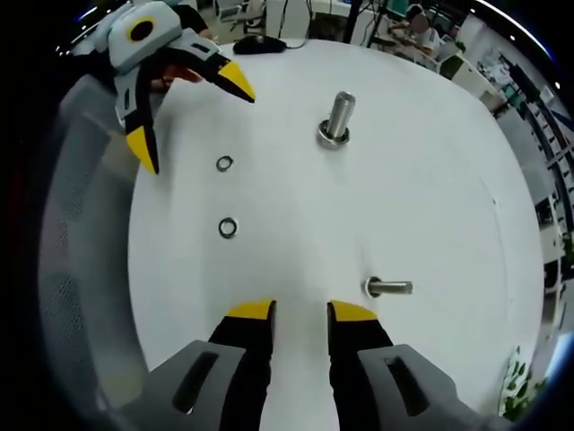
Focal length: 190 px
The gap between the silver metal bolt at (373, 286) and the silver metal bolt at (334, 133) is 5.2 inches.
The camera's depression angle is 72°.
